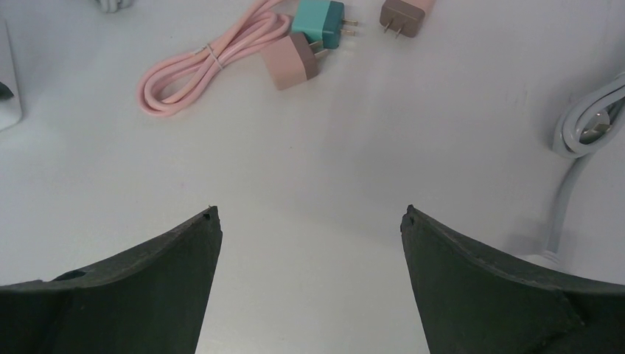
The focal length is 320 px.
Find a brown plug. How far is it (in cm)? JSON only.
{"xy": [404, 14], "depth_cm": 30.4}
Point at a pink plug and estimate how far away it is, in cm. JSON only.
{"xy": [291, 63], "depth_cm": 29.5}
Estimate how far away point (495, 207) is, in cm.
27.0
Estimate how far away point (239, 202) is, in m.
0.288
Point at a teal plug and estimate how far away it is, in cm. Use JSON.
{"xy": [318, 21], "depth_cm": 30.7}
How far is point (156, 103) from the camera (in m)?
0.302
